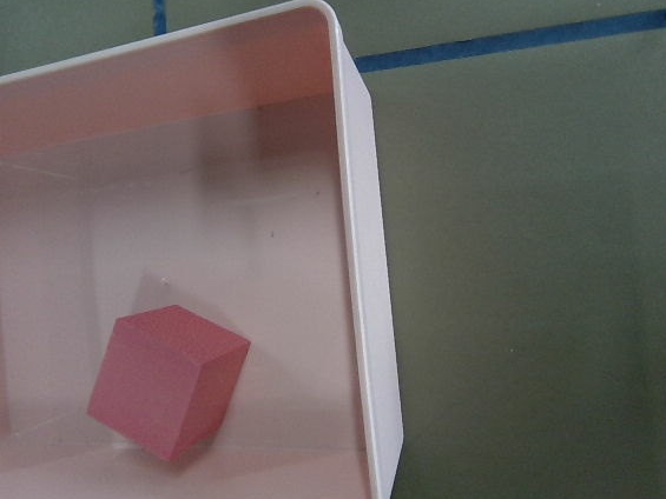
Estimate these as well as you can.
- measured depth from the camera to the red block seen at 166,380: 305mm.
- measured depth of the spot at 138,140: 380mm.
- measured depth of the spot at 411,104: 328mm.
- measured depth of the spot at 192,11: 369mm.
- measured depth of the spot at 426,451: 330mm.
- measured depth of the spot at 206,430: 344mm.
